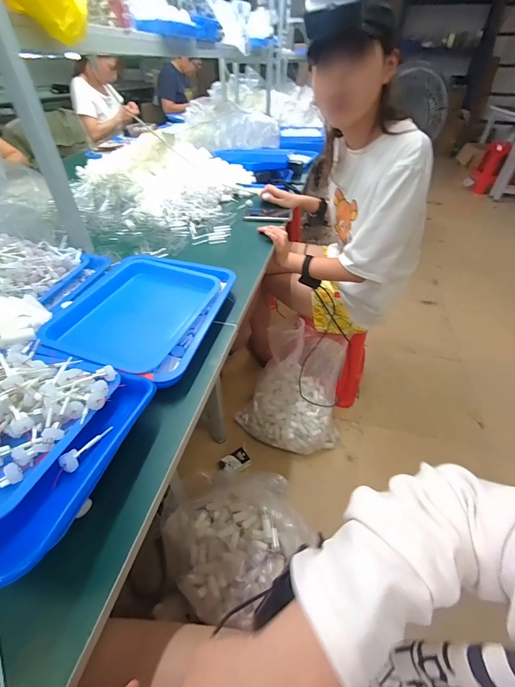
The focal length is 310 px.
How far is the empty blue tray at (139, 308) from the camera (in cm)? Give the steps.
Edge pixels: (37, 337), (219, 279)
Physical size: about 36.5 cm
Apparent size = sqrt((219 - 37)^2 + (337 - 279)^2) = 191 px
Depth = focal length * physical size / apparent size = 310 * 36.5 / 191 = 59.2 cm
